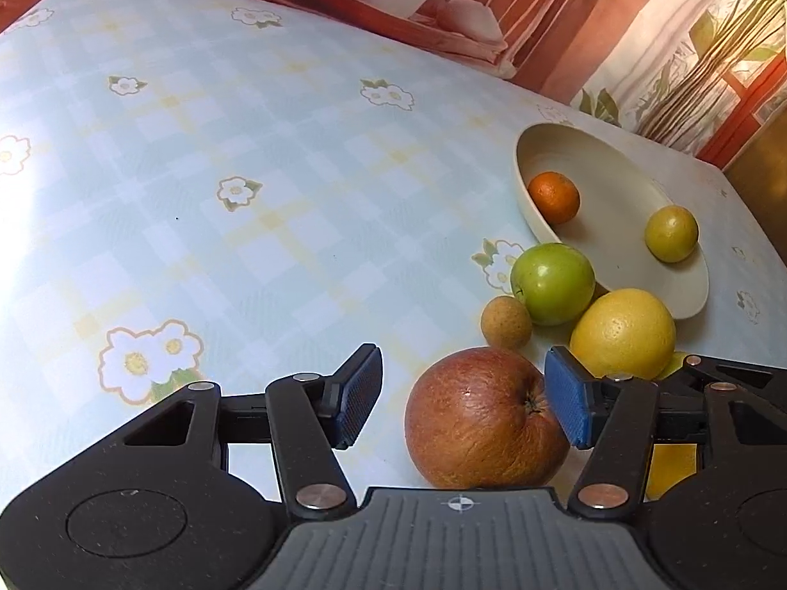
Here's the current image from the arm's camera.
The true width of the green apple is 43 mm.
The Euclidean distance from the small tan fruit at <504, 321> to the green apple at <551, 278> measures 35 mm.
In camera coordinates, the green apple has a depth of 247 mm.
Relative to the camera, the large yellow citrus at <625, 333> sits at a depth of 234 mm.
